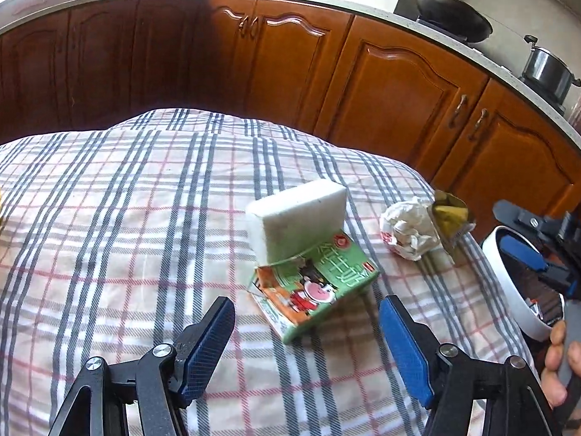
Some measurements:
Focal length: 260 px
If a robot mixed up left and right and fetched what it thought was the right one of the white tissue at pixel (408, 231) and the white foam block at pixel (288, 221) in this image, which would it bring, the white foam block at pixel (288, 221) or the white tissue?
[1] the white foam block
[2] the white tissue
[1] the white foam block
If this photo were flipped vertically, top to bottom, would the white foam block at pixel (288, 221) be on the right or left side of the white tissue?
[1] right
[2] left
[2] left
